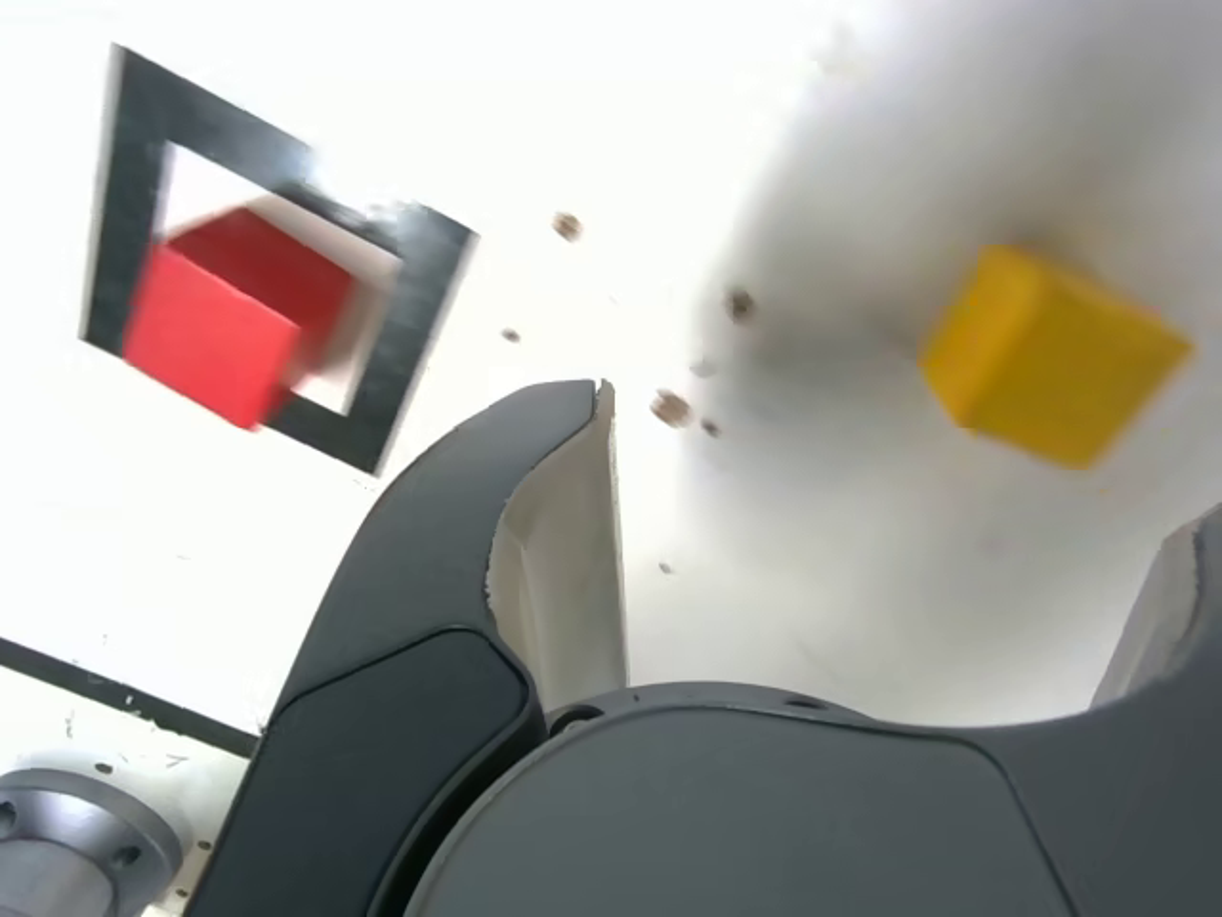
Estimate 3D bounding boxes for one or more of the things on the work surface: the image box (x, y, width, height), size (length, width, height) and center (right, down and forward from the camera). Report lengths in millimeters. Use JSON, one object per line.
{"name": "yellow cube", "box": [922, 246, 269, 222], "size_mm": [41, 41, 38], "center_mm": [113, -29, 197]}
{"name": "red cube", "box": [124, 208, 229, 220], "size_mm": [44, 41, 41], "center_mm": [-103, -42, 212]}

